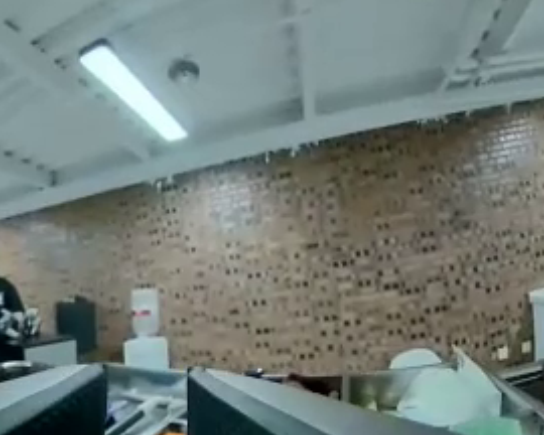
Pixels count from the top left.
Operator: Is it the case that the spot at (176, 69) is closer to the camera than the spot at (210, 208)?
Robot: Yes
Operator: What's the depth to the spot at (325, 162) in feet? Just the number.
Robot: 11.7
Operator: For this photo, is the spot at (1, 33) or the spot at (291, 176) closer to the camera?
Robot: spot at (1, 33)
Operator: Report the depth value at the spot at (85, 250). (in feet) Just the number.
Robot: 11.9
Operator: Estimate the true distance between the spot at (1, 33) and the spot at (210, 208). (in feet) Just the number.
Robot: 9.2
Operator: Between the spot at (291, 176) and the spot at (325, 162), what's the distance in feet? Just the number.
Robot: 1.3
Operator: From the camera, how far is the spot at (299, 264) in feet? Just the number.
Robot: 11.2
